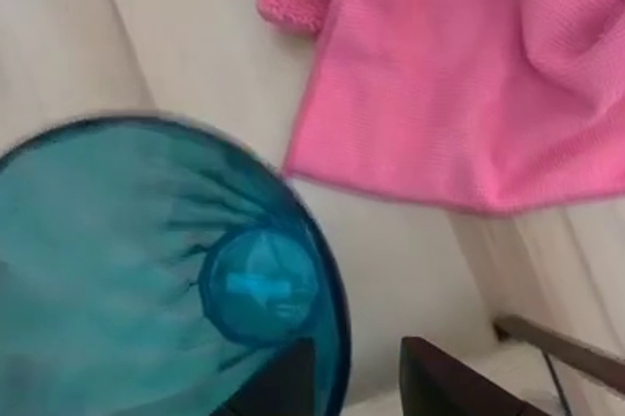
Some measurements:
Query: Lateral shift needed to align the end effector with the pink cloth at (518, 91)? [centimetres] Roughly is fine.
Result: right 8
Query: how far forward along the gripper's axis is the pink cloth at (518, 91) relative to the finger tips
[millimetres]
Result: 150
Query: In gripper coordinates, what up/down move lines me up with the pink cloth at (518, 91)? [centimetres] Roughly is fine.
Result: up 5
